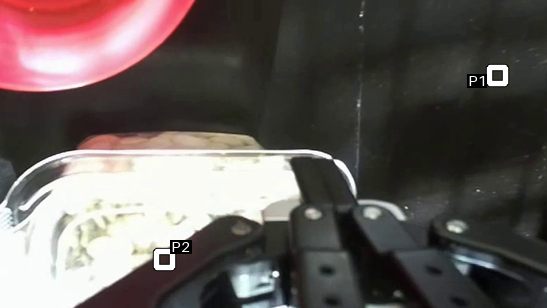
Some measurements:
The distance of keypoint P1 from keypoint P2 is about 25.2 centimeters.
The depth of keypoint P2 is 10.8 centimeters.
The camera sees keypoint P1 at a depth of 30.1 centimeters.
